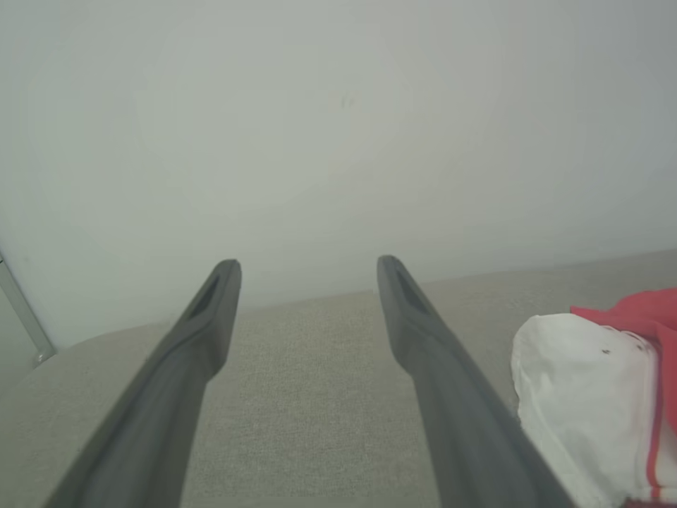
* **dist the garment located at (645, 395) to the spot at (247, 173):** 53.7 cm
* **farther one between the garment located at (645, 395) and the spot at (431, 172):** The spot at (431, 172)
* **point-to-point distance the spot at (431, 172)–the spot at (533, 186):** 18.2 cm
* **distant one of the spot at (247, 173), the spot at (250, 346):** The spot at (247, 173)
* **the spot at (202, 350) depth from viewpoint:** 7.6 cm
